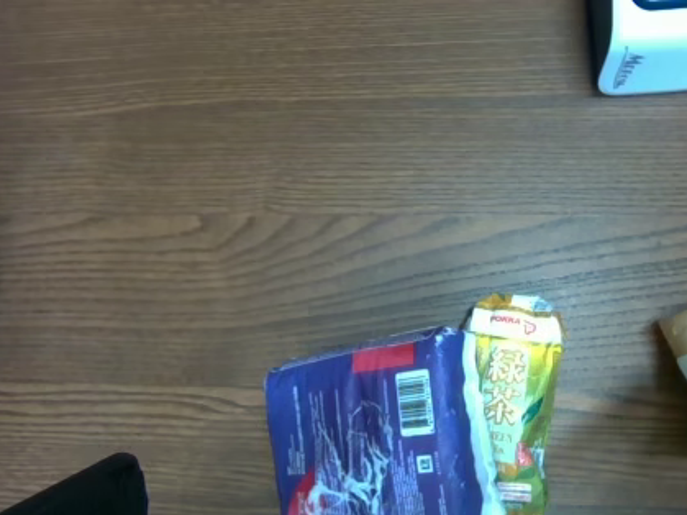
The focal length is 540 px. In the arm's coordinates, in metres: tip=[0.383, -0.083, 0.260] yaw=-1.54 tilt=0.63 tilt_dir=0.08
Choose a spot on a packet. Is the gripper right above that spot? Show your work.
Packet: at (514, 320)
Spot straight below the gripper: (424, 423)
Offset right in the picture ≈ 0.054 m
Offset up in the picture ≈ 0.059 m
Picture right, in the arm's axes = (cos(yaw), sin(yaw)) = (cos(-1.54), sin(-1.54)) = (0.031, -1.000)
Picture up, in the arm's axes = (-sin(yaw), cos(yaw)) = (1.000, 0.031)
Move = offset right · picture right + offset up · picture up = 0.054 · (0.031, -1.000) + 0.059 · (1.000, 0.031) = (0.061, -0.052) m
Target = tip + move = (0.383, -0.083) + (0.061, -0.052) = (0.444, -0.135) m
Distance to move = √(0.061² + (-0.052)²) = 0.080 m
Lined up (within 0.02 m)? 0.080 ≥ 0.02, so no
